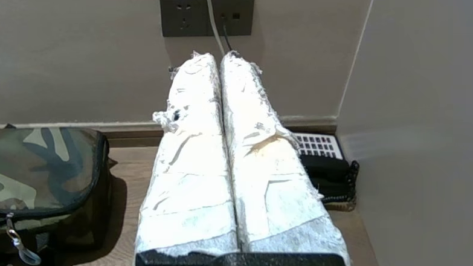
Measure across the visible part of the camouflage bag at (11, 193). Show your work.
True span ≈ 24.4 cm
Endpoints: (9, 128), (14, 257)
Span in pixels = √((14 − 9)² + (257 − 128)²) = 129 px
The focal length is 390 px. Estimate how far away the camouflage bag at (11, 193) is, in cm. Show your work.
Depth = focal length × true span / span in pixels = 390 × 24.4 / 129 = 73.8 cm
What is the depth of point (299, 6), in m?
0.743
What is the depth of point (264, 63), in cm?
82.2
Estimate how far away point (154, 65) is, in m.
0.831
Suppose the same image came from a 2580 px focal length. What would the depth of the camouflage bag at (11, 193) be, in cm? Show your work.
Depth = focal length × true span / span in pixels = 2580 × 24.4 / 129 = 488.0 cm
